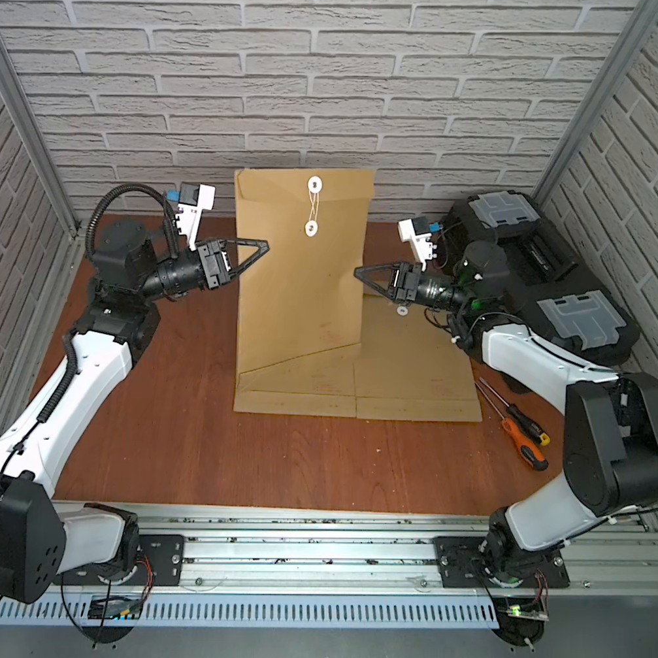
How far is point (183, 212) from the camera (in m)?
0.643
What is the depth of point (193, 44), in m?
0.912
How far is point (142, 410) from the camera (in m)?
0.915
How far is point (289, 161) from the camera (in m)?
1.129
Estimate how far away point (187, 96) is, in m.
0.997
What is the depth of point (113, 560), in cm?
63.7
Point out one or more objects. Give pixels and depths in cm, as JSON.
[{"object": "aluminium rail frame", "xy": [229, 581], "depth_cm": 74.2}, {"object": "black yellow handled screwdriver", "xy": [513, 410], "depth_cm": 91.0}, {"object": "orange handled screwdriver", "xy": [536, 460], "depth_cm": 84.1}]
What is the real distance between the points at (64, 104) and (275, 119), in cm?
45.4
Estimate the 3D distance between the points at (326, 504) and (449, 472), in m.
0.231
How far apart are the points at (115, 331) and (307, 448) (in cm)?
47.8
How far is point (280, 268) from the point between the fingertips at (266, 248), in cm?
3.5
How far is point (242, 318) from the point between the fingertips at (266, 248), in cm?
10.8
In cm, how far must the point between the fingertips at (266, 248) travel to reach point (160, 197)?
16.3
